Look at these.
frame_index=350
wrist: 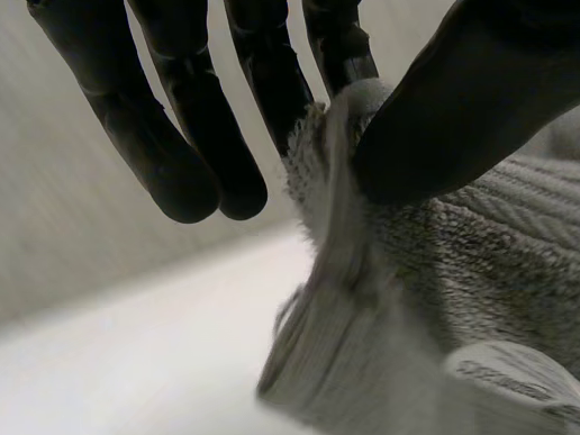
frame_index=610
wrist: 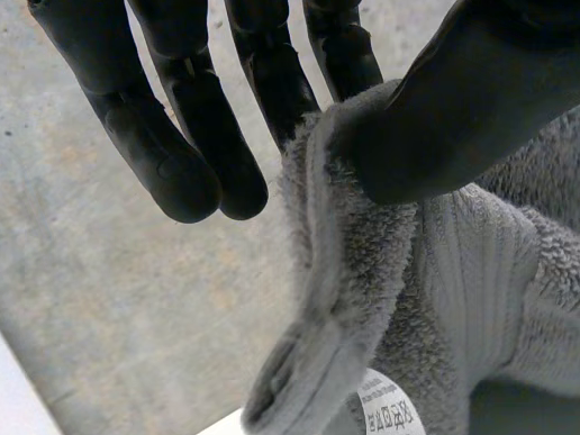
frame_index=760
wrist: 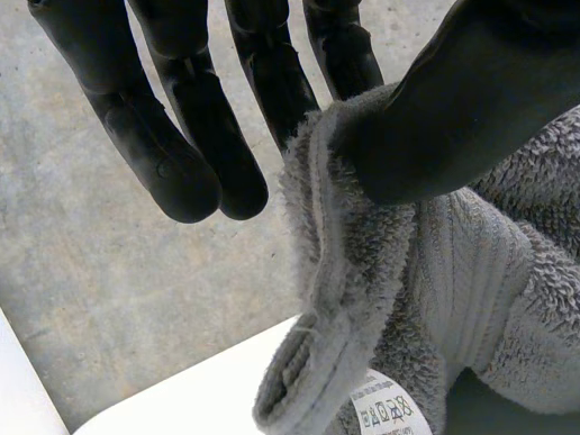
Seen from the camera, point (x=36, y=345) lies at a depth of 60.8 cm.
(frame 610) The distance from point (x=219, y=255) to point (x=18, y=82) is 32.5 cm.
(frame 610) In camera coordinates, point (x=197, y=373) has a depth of 60.8 cm.
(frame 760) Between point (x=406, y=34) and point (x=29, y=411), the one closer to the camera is point (x=29, y=411).
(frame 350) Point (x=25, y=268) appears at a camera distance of 55.3 cm.
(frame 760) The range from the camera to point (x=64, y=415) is 61.3 cm.
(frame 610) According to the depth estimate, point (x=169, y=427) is 60.1 cm from the camera.
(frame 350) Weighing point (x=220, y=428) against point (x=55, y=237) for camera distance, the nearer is point (x=220, y=428).
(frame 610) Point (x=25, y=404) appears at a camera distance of 53.2 cm.
